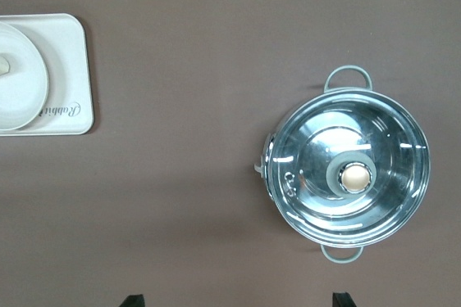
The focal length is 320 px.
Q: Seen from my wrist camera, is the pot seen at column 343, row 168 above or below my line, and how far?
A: 50 mm up
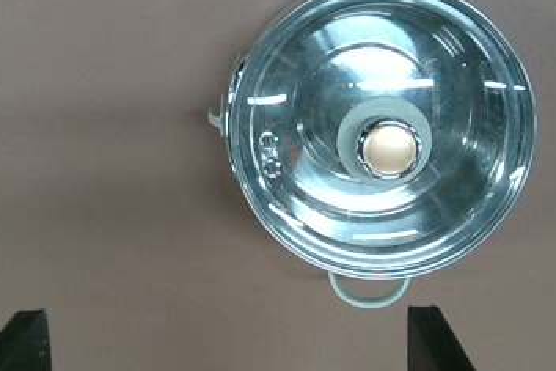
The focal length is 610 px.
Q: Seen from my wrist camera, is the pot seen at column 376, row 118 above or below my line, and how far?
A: 12 mm up
